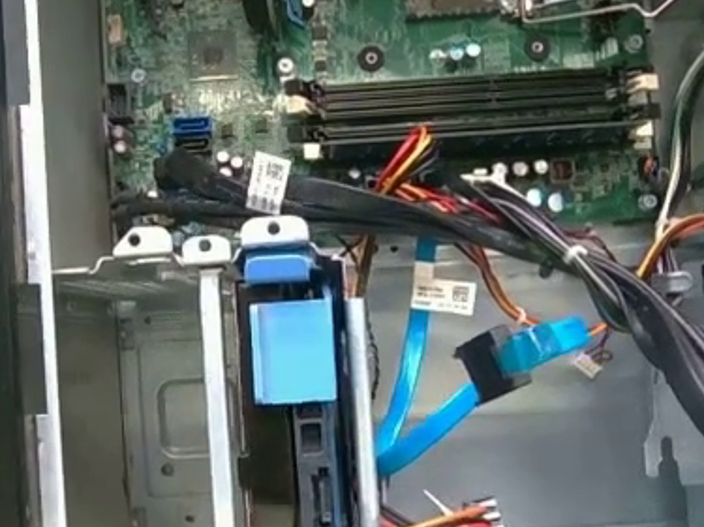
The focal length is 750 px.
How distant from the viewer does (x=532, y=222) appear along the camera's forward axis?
278mm

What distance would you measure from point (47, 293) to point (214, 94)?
178mm

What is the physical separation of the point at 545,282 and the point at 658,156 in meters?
0.072

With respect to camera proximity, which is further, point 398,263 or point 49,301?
point 398,263

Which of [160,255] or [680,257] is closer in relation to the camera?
[160,255]

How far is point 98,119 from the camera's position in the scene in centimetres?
31.7

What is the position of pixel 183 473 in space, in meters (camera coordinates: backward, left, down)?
(-0.333, 0.078, 0.097)

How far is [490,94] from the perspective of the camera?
1.098 feet

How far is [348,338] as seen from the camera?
0.202 m

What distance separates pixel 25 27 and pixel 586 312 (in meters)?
0.261

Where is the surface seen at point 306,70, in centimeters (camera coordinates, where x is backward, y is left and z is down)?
(-33.9, 2.1, -8.7)

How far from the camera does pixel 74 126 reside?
274 millimetres

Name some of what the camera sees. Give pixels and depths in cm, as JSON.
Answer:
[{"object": "disk", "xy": [288, 353], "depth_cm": 18.9}]

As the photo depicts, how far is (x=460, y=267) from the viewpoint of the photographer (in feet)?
1.000

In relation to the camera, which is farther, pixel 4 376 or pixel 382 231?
pixel 382 231

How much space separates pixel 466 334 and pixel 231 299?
0.177 meters

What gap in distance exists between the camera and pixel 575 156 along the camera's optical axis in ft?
1.124

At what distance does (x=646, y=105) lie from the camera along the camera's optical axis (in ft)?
1.075
